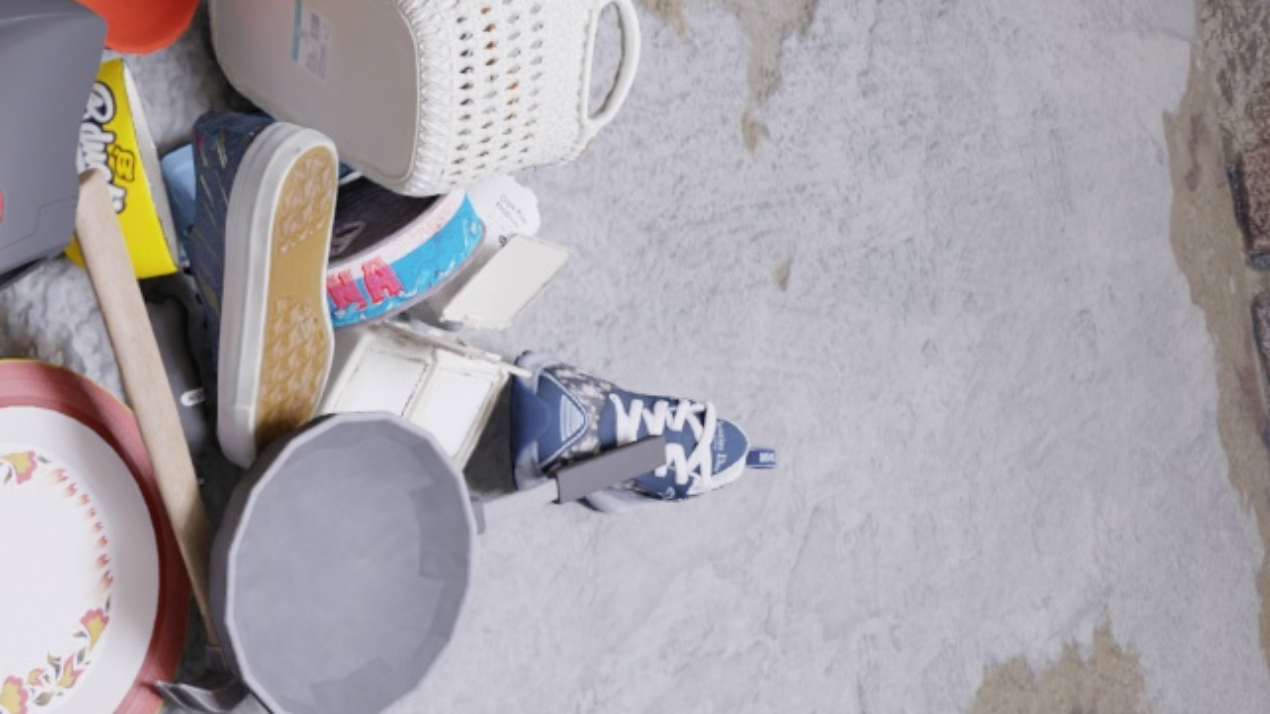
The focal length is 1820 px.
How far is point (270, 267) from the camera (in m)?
0.96
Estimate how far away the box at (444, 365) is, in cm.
110.6
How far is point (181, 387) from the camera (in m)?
1.00
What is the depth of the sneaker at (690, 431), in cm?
123.9
